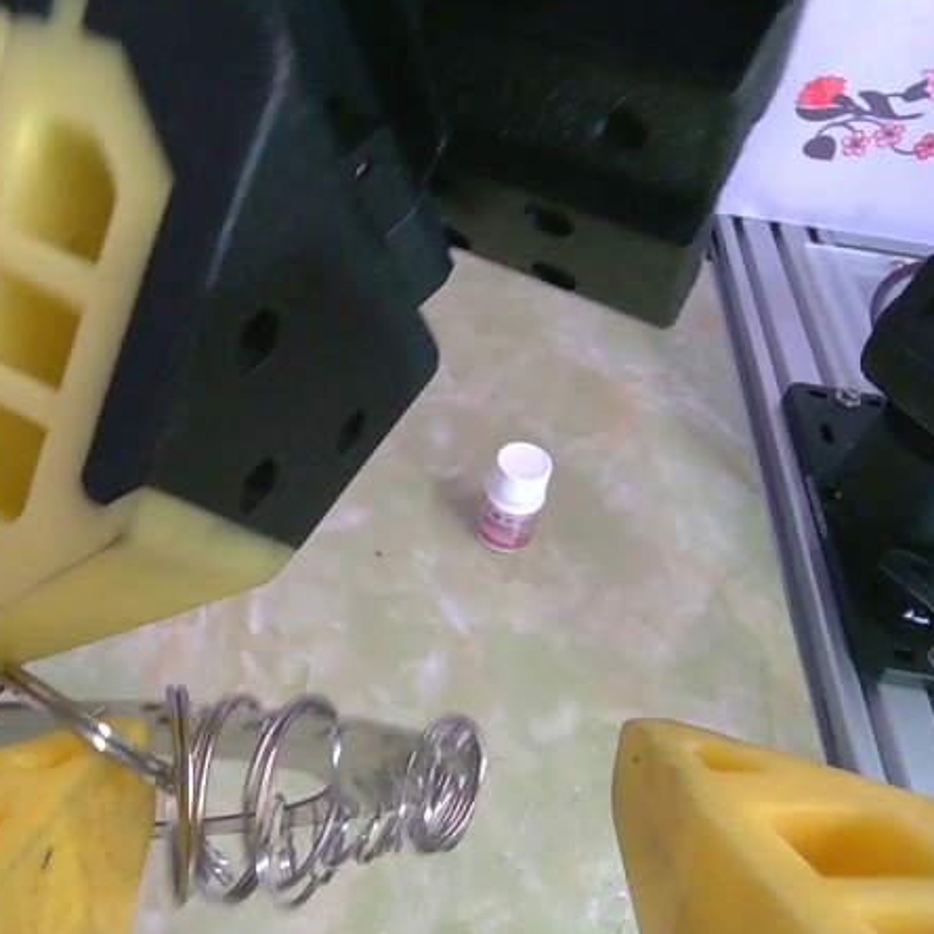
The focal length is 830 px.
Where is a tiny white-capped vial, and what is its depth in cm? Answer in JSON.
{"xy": [515, 485], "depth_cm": 37.3}
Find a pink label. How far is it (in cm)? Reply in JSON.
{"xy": [502, 532], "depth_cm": 39.4}
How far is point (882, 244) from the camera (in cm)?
64.5
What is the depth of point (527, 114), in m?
0.086
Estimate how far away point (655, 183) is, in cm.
8.6
